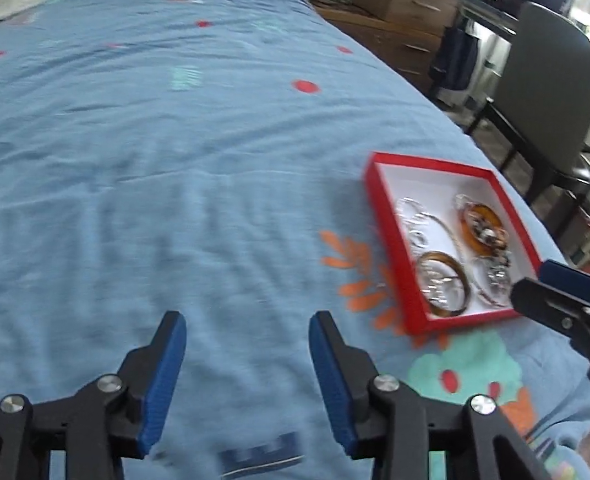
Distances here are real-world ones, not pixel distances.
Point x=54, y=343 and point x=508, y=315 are 428 mm apart.
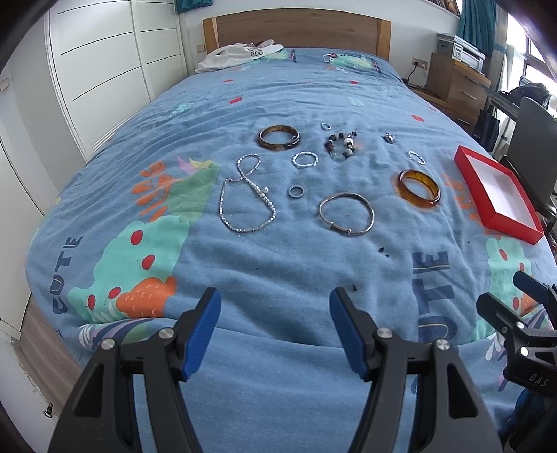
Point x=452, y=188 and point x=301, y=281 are 314 mm apart.
